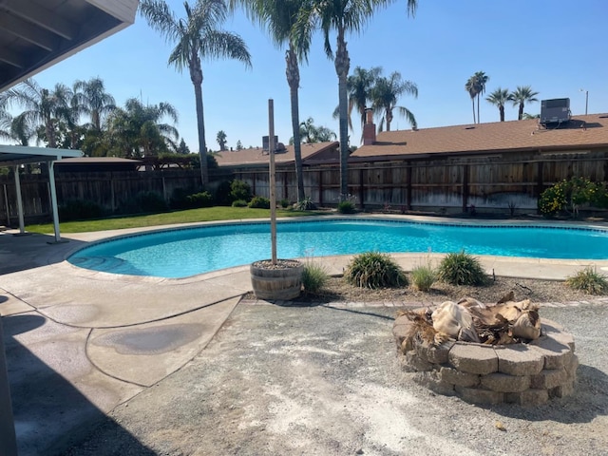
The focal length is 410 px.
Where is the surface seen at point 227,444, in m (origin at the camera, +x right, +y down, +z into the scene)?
(-0.56, 1.58, 2.98)

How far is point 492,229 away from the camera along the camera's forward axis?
15094 mm

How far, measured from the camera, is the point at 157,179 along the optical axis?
77.2 feet

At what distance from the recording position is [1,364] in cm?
249

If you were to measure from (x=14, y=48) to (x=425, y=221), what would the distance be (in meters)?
14.6

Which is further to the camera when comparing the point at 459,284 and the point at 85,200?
the point at 85,200

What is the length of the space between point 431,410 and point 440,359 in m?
0.46

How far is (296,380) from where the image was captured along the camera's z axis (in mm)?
3883

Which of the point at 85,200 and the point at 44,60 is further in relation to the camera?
the point at 85,200

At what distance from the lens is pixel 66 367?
4.31 metres

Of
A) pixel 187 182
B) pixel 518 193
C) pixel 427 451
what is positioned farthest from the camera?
pixel 187 182

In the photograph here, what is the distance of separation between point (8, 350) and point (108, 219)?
15588 mm

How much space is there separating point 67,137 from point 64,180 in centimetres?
2284

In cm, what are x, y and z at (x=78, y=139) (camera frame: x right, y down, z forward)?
(-2158, -850, 3903)

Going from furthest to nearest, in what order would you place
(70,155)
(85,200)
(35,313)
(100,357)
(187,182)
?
1. (187,182)
2. (85,200)
3. (70,155)
4. (35,313)
5. (100,357)

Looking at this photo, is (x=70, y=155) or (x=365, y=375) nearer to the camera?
(x=365, y=375)

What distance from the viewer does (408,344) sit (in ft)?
13.1

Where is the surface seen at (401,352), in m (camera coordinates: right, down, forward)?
(0.99, 1.27, 4.15)

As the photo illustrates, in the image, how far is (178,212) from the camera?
849 inches

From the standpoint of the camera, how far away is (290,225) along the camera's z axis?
17453 mm

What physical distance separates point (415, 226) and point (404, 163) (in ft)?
14.9

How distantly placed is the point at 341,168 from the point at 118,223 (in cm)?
1044

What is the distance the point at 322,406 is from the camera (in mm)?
3438
